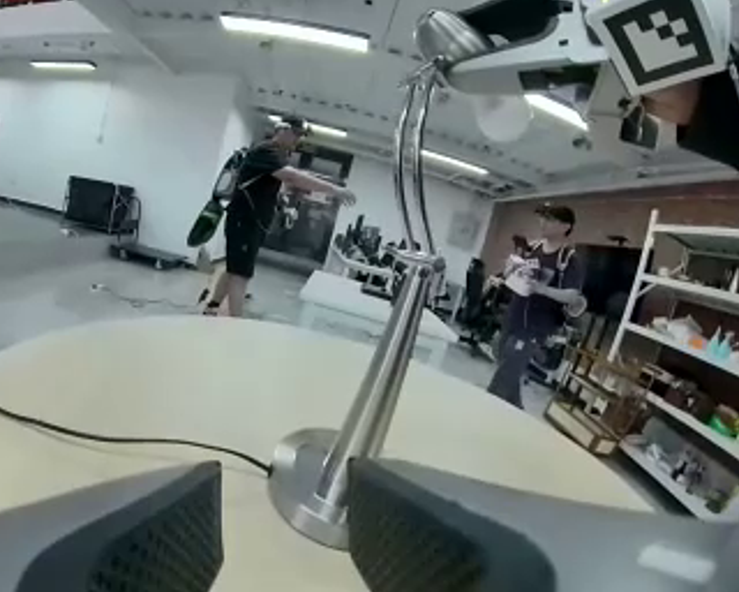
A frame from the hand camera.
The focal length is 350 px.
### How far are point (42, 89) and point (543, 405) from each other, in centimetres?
They're about 792 centimetres apart.

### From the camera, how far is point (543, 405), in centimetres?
I'd say 350 centimetres.

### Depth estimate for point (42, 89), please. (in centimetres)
332 centimetres from the camera.

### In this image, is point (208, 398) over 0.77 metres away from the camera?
nope

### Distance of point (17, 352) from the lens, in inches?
Roughly 12 inches.

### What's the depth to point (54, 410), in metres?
Depth: 0.27 metres.

